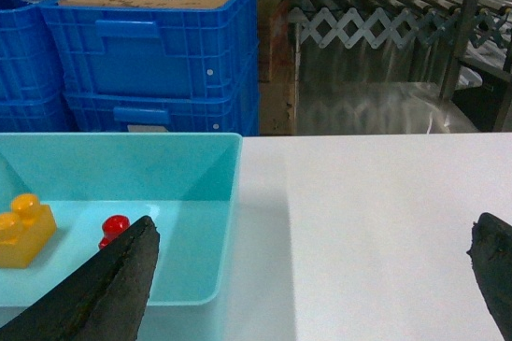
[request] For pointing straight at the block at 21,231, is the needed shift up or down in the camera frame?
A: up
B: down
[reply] B
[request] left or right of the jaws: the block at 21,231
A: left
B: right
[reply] A
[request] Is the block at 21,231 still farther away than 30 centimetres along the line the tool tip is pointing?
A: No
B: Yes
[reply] A
